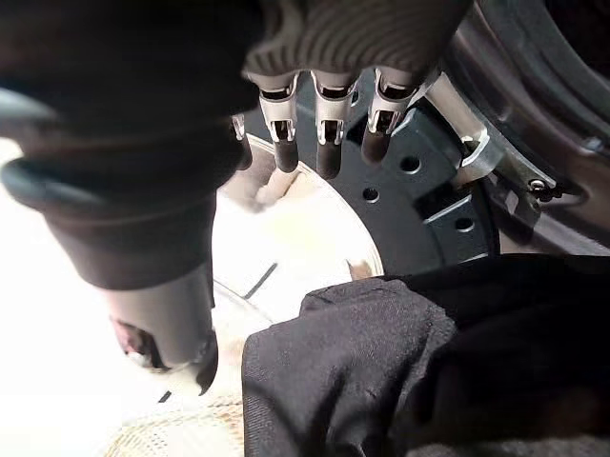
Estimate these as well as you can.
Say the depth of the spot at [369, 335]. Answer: 13 centimeters.
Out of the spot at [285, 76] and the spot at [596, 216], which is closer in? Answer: The spot at [285, 76].
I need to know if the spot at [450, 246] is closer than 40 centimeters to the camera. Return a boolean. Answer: True
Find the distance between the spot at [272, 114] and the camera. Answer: 15 centimeters.
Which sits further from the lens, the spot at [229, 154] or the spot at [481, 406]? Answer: The spot at [481, 406].
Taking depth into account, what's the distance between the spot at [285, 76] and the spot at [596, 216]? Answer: 23 centimeters.
